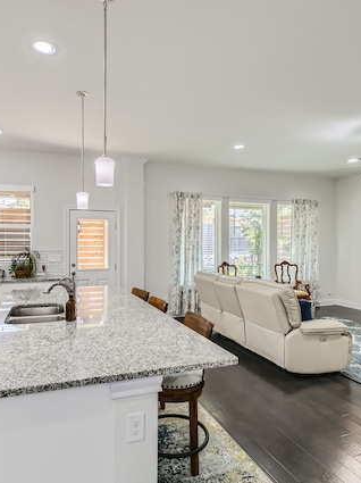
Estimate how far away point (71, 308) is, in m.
2.334
